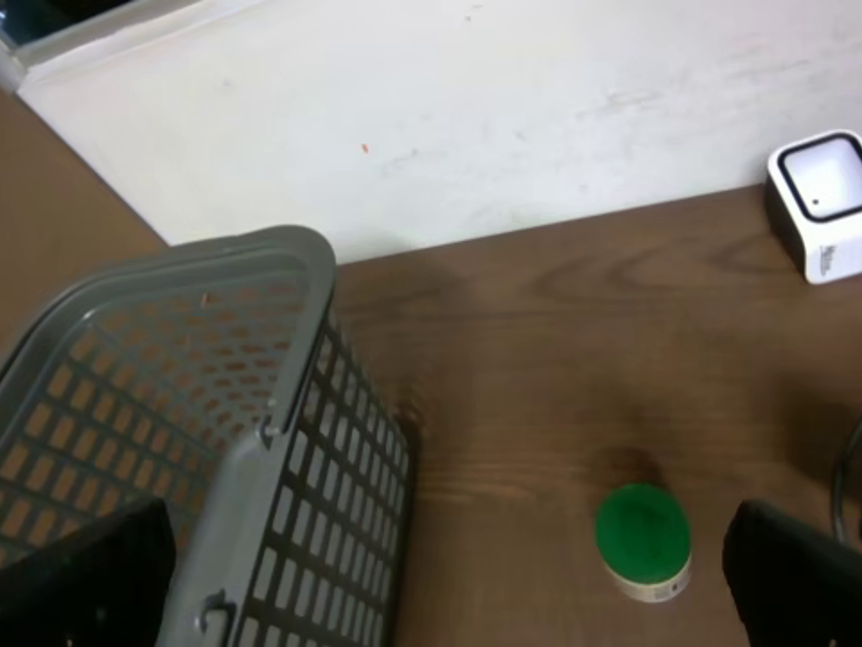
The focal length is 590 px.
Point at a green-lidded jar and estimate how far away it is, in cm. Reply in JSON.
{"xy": [642, 522], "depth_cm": 41.4}
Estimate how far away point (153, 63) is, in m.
0.617
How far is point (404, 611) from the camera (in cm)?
51.5
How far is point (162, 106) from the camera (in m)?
0.658
